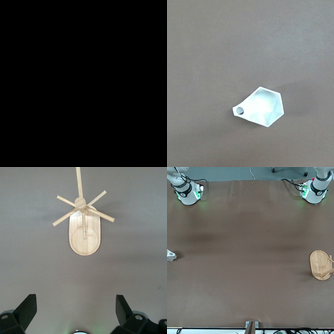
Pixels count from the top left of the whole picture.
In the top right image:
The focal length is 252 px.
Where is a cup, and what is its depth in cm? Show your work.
Position in the image: (260, 106)
Endpoints: (244, 100), (283, 113)
Span in the image = sqrt((283 - 244)^2 + (113 - 100)^2) = 41 px
Actual span ≈ 9.5 cm
Distance from the camera = focal length * actual span / span in the image = 252 * 9.5 / 41 = 58.4 cm
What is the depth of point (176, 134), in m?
0.637
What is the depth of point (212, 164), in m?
0.650
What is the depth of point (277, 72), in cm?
60.9
